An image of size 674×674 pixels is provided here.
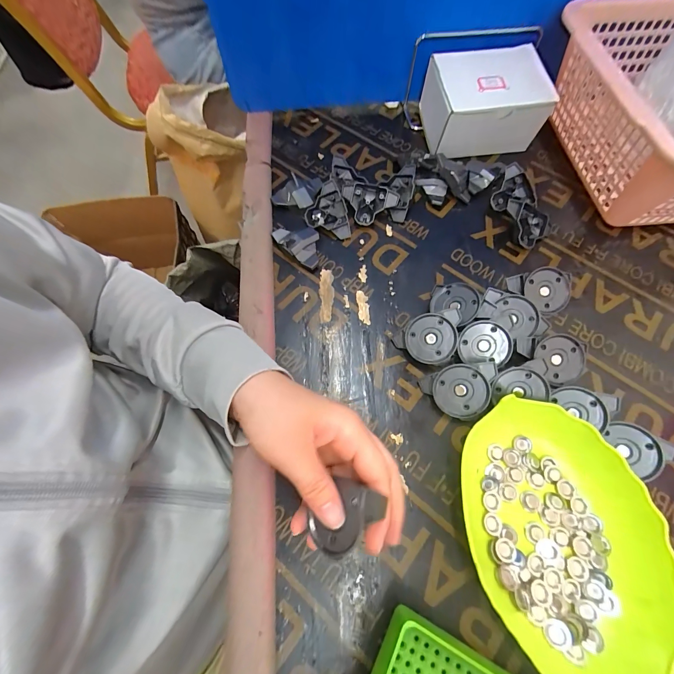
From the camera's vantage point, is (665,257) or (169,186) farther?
(169,186)

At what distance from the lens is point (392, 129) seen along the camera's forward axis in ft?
1.318

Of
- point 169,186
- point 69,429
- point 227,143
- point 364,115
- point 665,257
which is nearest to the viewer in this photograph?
point 69,429

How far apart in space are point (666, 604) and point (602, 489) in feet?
0.211

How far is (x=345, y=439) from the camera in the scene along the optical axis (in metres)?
0.195

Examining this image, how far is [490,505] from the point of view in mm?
233

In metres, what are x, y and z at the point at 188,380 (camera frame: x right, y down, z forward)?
(-0.113, 0.033, 0.241)

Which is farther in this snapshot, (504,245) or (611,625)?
(504,245)

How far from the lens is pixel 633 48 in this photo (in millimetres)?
366

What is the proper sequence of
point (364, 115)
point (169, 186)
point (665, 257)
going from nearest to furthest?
point (665, 257) → point (364, 115) → point (169, 186)

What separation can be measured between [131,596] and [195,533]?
2.38 inches

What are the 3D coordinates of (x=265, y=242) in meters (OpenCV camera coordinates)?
(-0.075, -0.099, 0.331)

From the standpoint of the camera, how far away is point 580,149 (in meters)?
0.360

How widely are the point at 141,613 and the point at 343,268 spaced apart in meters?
0.338

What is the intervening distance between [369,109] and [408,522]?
1.545 feet

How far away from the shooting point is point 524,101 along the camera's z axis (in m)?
0.321

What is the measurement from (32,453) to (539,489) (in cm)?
32.2

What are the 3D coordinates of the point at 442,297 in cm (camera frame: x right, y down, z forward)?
(9.9, -3.6, 29.6)

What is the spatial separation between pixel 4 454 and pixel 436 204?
15.44 inches

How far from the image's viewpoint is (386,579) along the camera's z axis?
221 millimetres

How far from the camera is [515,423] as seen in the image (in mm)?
245

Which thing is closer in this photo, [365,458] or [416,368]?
[365,458]

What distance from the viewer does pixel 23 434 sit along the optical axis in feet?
0.535
